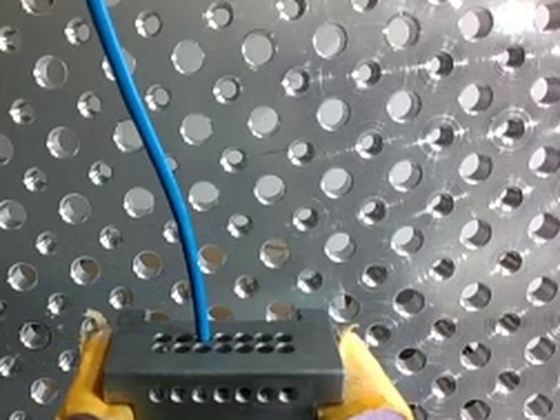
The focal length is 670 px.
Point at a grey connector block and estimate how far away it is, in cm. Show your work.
Location: (256, 378)
Edges: (105, 370), (340, 367)
Span in pixels = √((340 − 105)² + (370 − 367)²) = 235 px
True span ≈ 4.1 cm
Depth = focal length × true span / span in pixels = 670 × 4.1 / 235 = 11.7 cm
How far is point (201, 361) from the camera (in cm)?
11.8
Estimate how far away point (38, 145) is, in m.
0.20
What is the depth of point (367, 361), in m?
0.12
